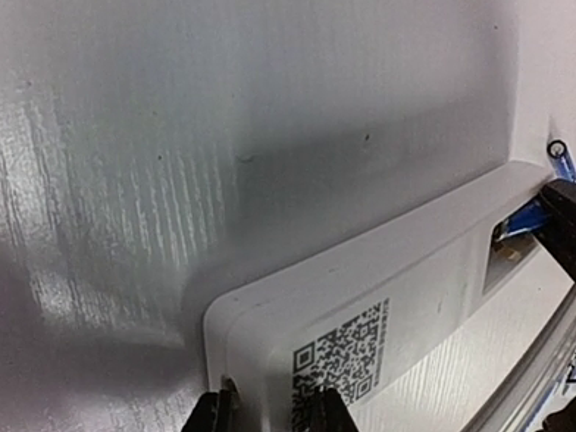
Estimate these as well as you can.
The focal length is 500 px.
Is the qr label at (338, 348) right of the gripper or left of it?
Right.
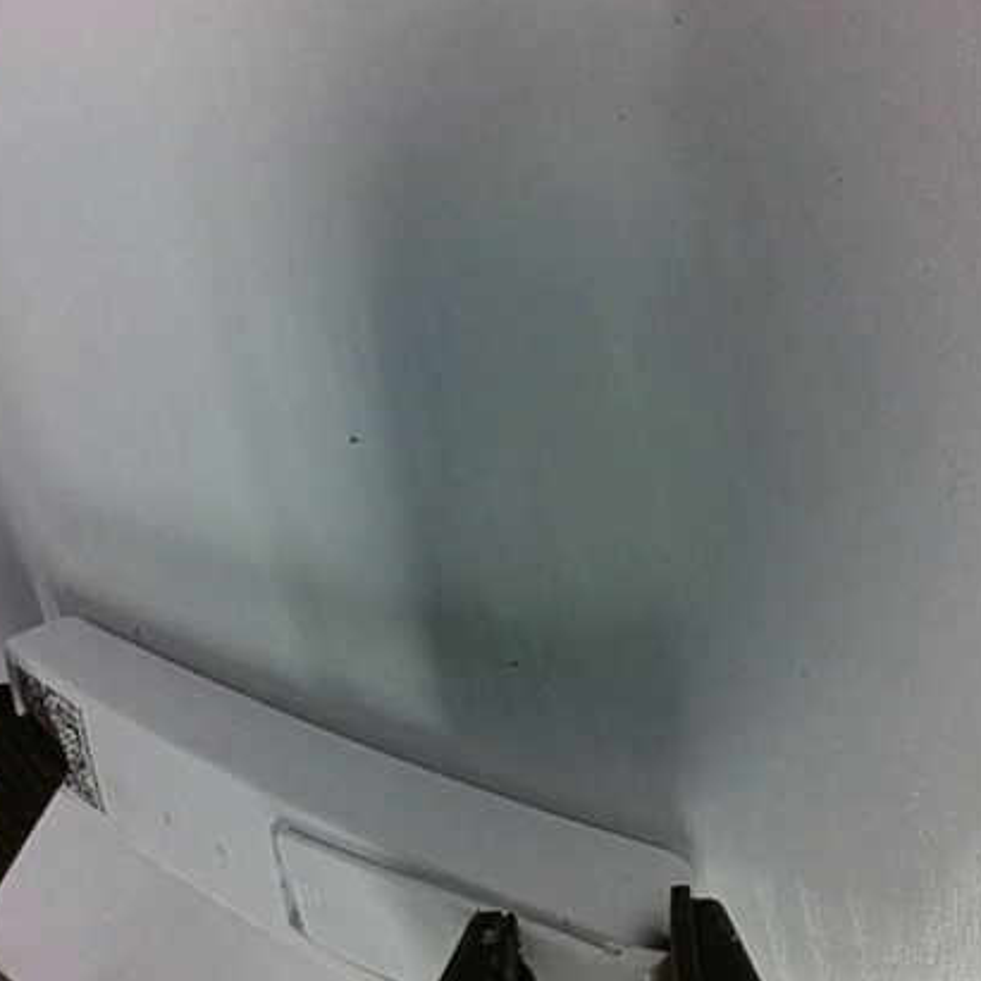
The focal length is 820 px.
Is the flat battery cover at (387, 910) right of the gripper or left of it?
Left.
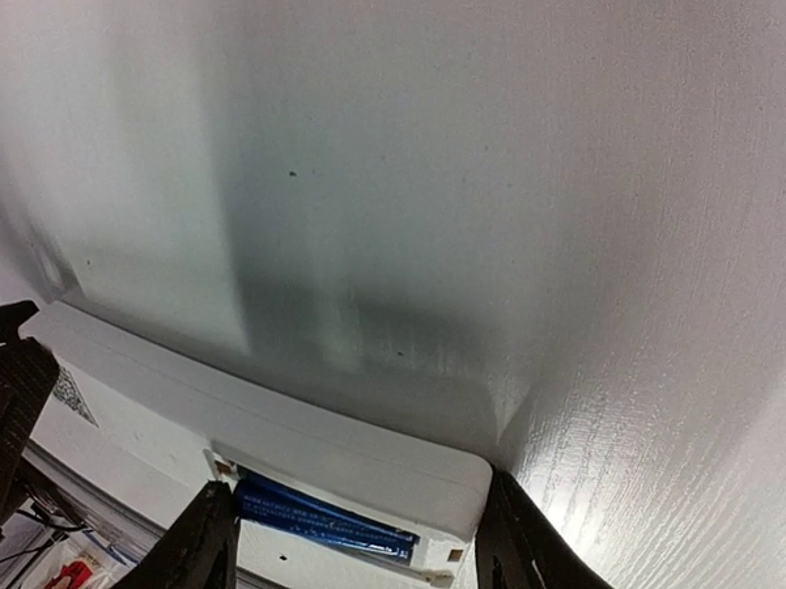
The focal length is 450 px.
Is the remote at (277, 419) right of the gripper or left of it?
Left.
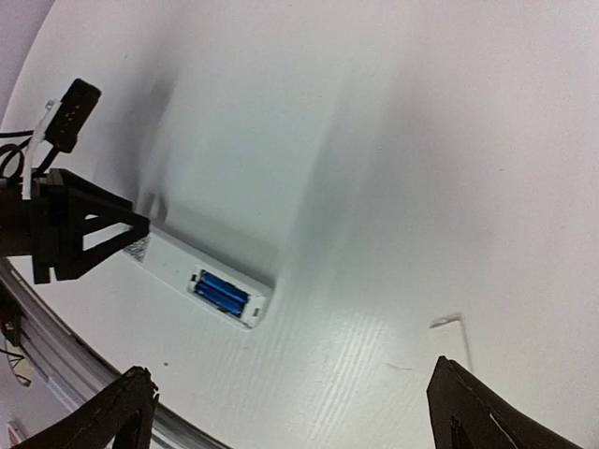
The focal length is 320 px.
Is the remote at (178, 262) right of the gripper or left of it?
Left.
